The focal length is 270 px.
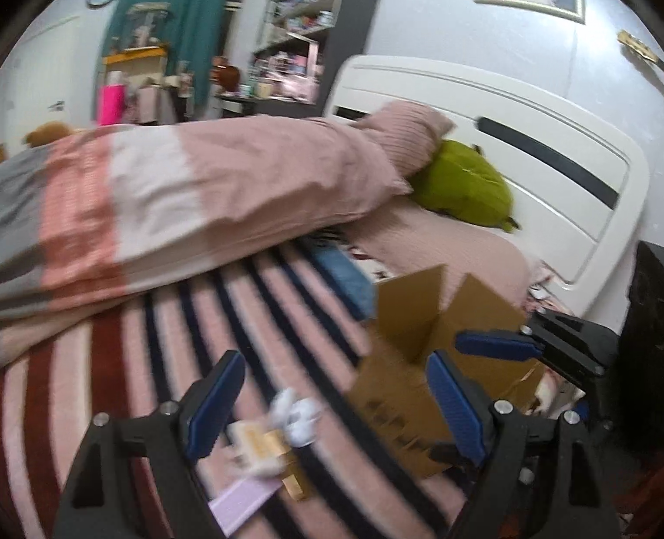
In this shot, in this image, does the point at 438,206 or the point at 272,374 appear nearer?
the point at 272,374

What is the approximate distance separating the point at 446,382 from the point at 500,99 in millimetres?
967

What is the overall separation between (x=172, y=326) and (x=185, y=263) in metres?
0.112

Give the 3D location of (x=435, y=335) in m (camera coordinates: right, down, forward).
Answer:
(0.150, 0.095, 0.358)

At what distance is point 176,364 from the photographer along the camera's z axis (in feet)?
1.024

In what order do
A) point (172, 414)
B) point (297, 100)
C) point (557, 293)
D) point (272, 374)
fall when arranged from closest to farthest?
point (172, 414)
point (272, 374)
point (557, 293)
point (297, 100)

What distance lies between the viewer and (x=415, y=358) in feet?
1.277

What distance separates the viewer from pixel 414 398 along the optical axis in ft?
0.723

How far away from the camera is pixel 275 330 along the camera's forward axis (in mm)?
405

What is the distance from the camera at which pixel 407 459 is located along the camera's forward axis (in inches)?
9.78

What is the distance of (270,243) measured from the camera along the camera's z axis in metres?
0.507

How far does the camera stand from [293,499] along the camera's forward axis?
0.678 feet

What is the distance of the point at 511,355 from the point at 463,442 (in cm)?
9.8

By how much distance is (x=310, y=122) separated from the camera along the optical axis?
1.850 feet

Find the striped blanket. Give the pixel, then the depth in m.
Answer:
[133,364], 0.287 m

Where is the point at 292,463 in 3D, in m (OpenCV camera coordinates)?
(-0.045, 0.217, 0.239)

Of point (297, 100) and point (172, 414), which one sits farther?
point (297, 100)

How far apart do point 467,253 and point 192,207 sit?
0.555m
